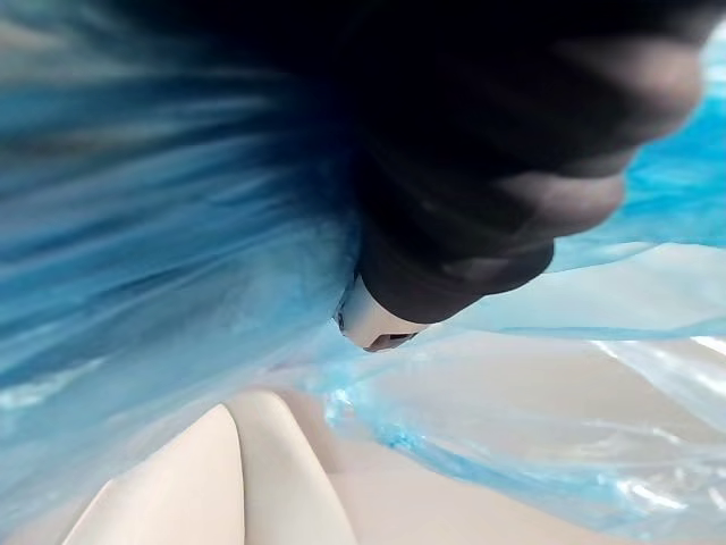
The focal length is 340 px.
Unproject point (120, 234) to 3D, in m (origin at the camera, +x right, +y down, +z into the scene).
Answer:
(-0.061, -0.012, 0.083)

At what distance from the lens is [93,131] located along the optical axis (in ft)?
0.217

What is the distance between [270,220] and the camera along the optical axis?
97 mm

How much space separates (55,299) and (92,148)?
0.143 feet

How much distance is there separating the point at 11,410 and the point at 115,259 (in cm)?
5.9

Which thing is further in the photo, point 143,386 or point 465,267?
point 143,386

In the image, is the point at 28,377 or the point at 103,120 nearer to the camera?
the point at 103,120

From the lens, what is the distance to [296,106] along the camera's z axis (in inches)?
2.88

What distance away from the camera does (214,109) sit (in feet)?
0.232

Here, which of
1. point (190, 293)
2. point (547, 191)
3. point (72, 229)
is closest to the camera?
point (547, 191)

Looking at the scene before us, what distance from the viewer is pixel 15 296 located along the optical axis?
0.081m

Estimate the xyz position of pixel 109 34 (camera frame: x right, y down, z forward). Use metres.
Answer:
(-0.043, -0.041, 0.055)

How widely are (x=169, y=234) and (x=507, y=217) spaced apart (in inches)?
3.22

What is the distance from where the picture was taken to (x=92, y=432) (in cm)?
12.2

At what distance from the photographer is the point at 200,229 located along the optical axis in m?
0.092

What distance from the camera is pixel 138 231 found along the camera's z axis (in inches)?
3.32

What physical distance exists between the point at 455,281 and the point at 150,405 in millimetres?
123

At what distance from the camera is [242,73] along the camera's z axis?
2.59 inches

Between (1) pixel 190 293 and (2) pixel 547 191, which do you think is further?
(1) pixel 190 293

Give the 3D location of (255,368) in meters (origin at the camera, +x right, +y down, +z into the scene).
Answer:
(-0.051, 0.038, 0.151)

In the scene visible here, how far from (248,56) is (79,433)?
135 millimetres

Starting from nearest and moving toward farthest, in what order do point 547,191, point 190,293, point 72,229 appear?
1. point 547,191
2. point 72,229
3. point 190,293

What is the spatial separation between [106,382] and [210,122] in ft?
0.300
